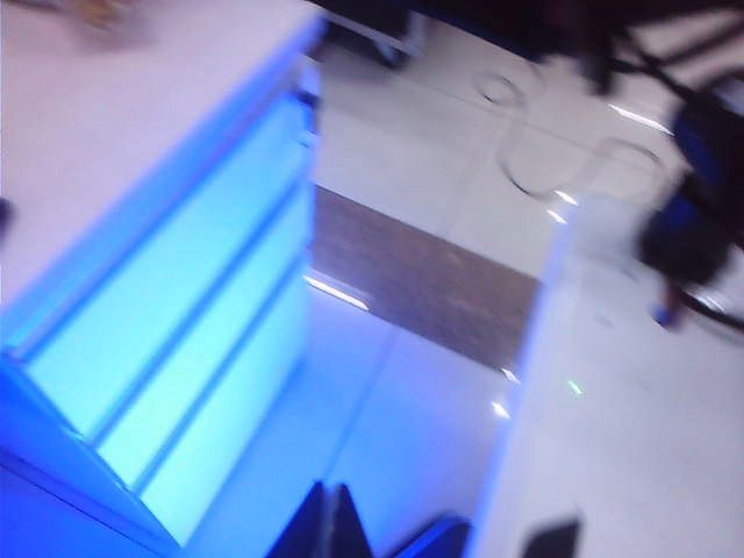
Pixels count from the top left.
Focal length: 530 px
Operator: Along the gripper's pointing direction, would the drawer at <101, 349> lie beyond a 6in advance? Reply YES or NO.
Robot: YES
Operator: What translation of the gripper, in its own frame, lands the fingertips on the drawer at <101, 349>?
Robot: left by 8.4in, down by 6.7in and forward by 10.7in
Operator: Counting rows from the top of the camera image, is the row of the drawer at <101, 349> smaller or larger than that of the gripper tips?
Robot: smaller
